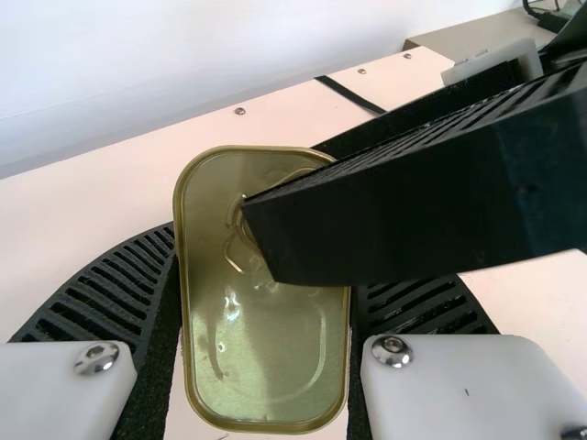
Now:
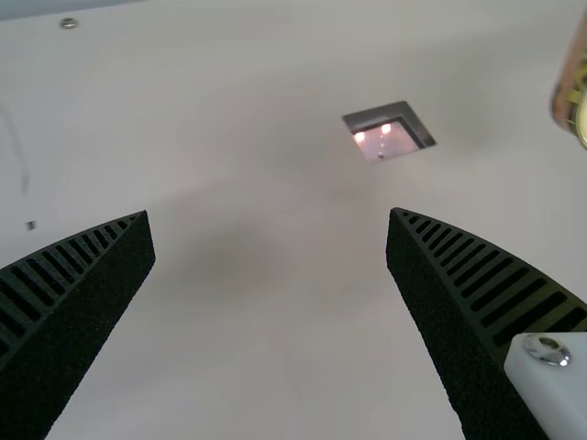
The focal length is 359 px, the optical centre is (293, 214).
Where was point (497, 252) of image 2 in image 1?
on the gripper
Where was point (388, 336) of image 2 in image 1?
out of view
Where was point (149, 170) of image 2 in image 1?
out of view
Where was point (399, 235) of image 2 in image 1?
on the gripper
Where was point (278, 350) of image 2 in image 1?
out of view
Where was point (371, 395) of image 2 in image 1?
out of view
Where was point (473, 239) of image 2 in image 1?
on the gripper
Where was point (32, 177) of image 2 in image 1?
out of view
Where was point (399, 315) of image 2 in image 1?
out of view
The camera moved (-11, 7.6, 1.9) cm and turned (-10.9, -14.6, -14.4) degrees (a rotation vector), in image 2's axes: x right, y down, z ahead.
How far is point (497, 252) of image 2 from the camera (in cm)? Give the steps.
Same point in image 1: it moves with the camera, so can't triangulate
Estimated depth ≈ 9.3 cm
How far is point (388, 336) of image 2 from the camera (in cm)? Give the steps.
Same point in image 1: out of view, so can't triangulate
Estimated depth ≈ 20.7 cm
